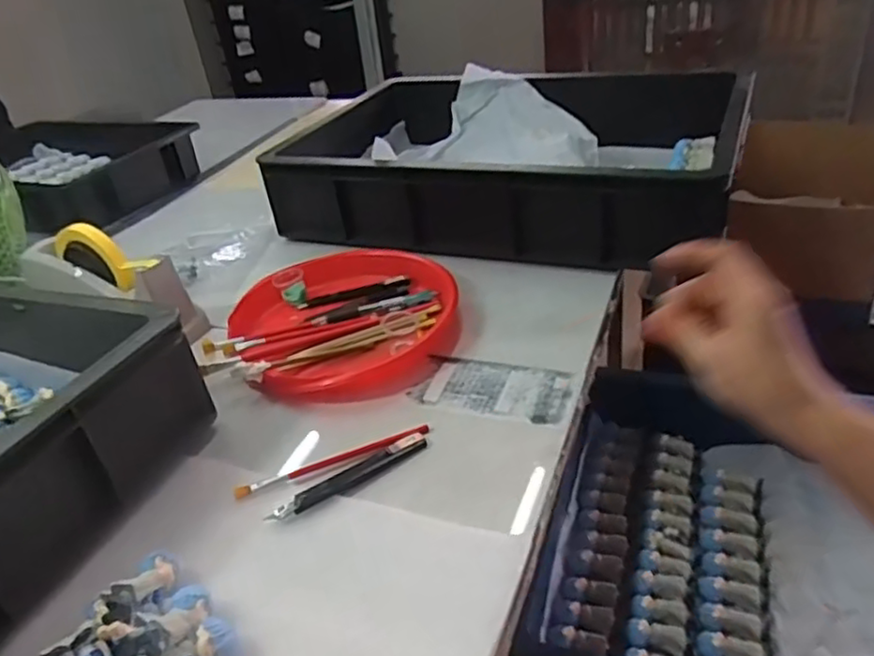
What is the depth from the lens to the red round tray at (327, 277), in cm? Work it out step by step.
Opposite edges: (226, 333), (460, 319)
Actual size parallel to the image plane ≈ 25.7 cm
Apparent size = √((460 - 226)² + (333 - 319)²) = 234 px
Focal length ≈ 670 px
Depth = focal length × actual size / apparent size = 670 × 25.7 / 234 = 73.6 cm
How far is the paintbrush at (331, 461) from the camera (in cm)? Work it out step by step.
Opposite edges: (233, 495), (429, 426)
Actual size parallel to the image plane ≈ 17.5 cm
Apparent size = √((429 - 233)² + (495 - 426)²) = 208 px
Depth = focal length × actual size / apparent size = 670 × 17.5 / 208 = 56.4 cm
